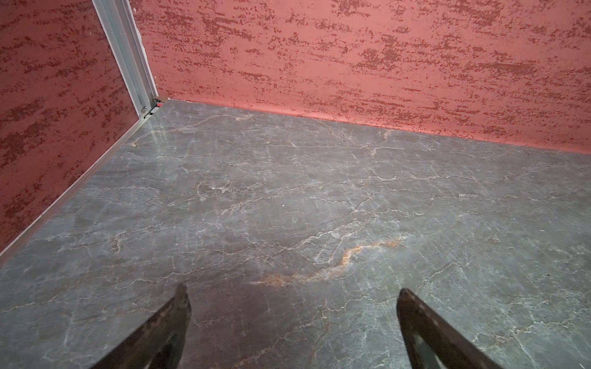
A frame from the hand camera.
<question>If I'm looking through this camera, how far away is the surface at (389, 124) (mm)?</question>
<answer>455 mm</answer>
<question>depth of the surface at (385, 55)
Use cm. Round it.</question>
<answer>37 cm</answer>
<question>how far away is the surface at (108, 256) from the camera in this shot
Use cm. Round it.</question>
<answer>19 cm</answer>
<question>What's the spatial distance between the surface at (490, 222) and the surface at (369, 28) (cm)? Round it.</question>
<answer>33 cm</answer>
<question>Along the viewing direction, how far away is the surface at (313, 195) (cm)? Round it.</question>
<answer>28 cm</answer>
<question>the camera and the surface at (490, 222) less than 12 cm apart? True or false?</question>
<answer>False</answer>
